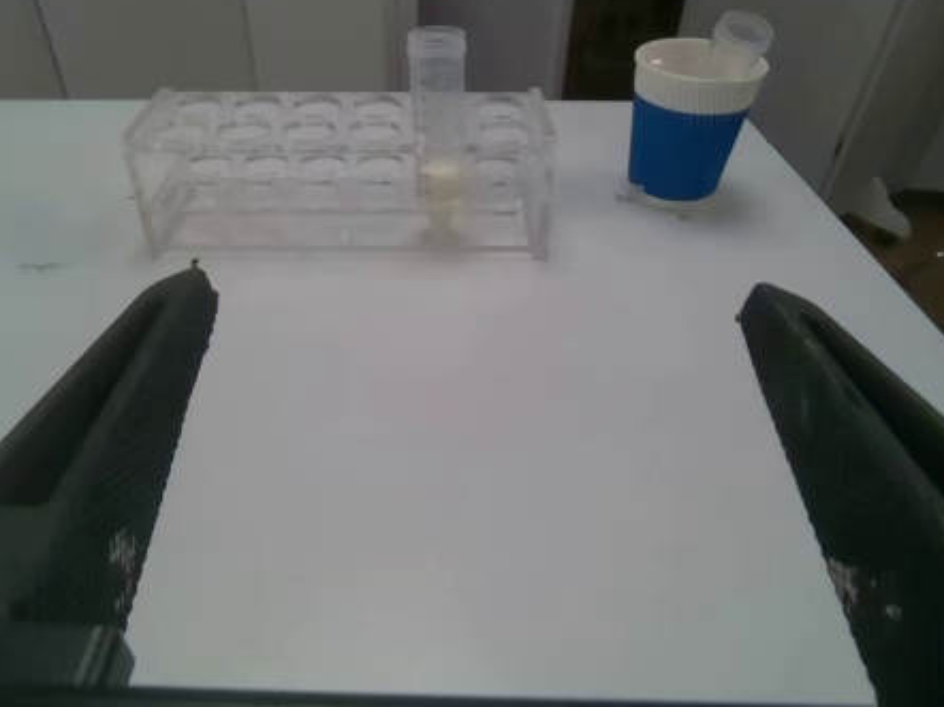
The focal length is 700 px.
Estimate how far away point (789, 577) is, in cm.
25.4
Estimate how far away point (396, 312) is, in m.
0.374
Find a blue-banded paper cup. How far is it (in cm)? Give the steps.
Location: (688, 107)
Opposite edges: (693, 205), (702, 39)
Size in the image = sqrt((702 - 693)^2 + (205 - 39)^2) = 166 px
Physical size: about 10.6 cm
Depth = focal length * physical size / size in the image = 700 * 10.6 / 166 = 44.7 cm
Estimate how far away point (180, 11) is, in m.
1.293
